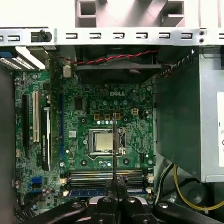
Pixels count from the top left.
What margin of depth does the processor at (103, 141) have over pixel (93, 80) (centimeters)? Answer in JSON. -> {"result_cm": 6.3}
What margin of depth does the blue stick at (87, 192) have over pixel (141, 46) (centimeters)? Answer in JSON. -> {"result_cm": 12.9}
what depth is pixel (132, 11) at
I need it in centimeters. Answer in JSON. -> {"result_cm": 34.4}
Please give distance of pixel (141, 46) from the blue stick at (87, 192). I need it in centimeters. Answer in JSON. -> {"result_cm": 25.0}
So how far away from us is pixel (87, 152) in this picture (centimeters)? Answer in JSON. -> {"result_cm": 32.7}
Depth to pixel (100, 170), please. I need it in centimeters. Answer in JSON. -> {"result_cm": 32.7}
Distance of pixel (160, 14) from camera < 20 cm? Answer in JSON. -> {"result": false}
